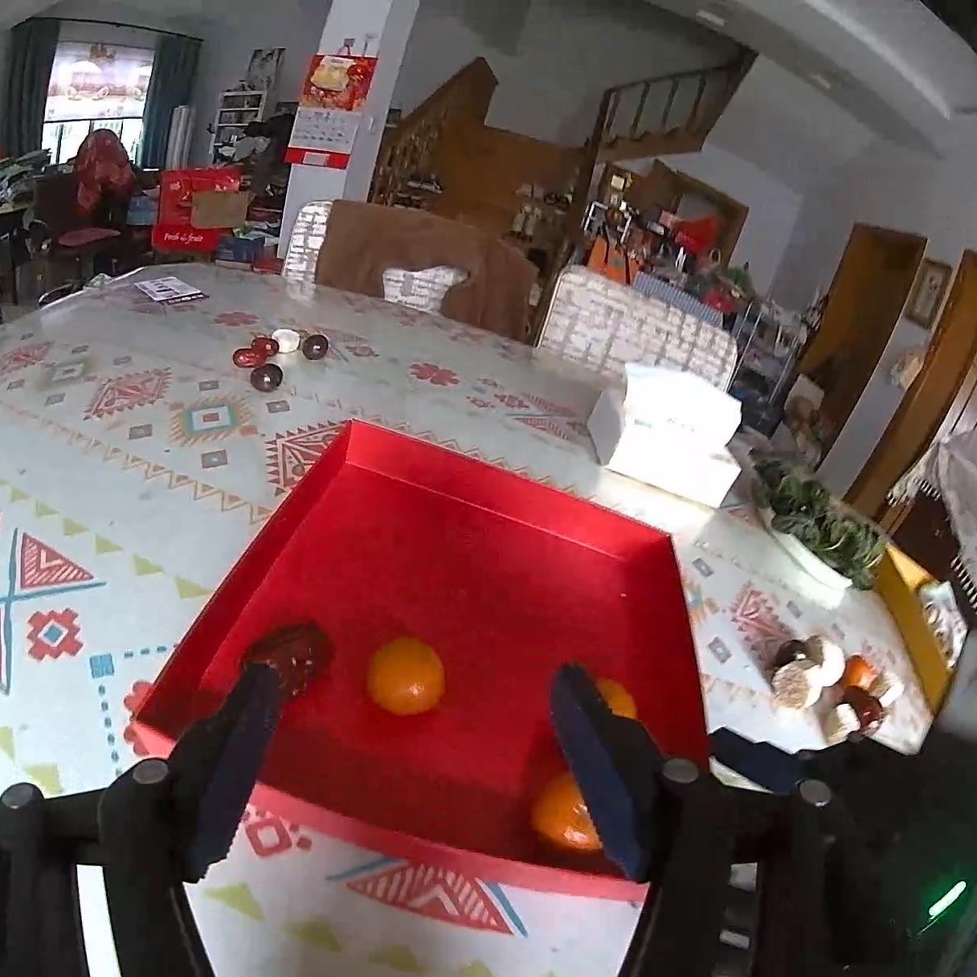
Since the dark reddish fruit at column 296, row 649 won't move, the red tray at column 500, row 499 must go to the left in the image to meet it.
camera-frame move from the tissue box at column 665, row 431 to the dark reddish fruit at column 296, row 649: 10.7 inches to the left, 5.6 inches down and 7.8 inches back
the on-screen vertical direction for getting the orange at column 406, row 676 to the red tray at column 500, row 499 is up
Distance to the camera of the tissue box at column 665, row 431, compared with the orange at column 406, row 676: farther.
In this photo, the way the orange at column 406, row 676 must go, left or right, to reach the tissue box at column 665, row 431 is right.
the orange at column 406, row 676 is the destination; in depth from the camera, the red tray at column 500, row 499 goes closer
